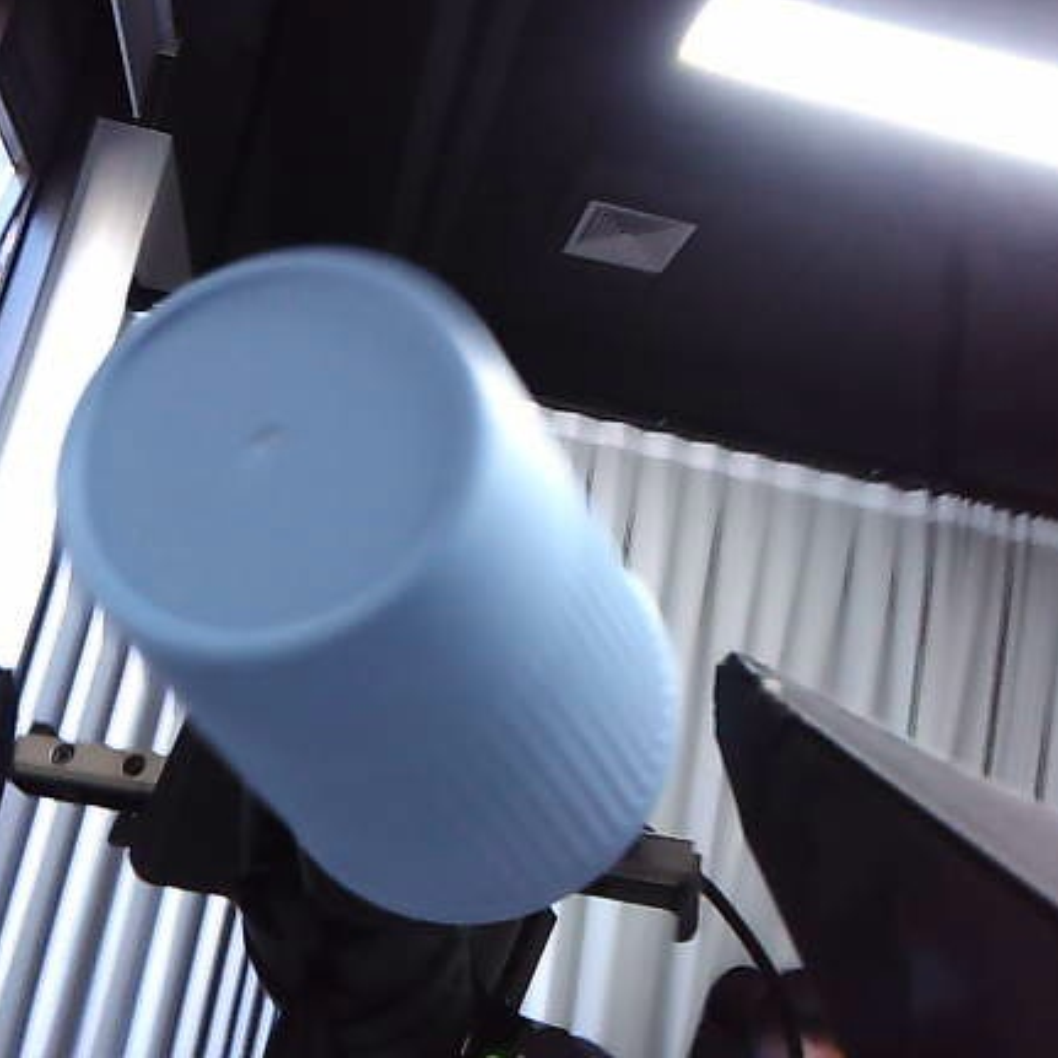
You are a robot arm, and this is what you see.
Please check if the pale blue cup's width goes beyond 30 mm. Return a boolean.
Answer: True
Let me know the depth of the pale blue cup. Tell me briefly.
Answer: Somewhere near 120 mm.
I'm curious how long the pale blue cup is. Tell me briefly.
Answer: My estimate is 92 mm.
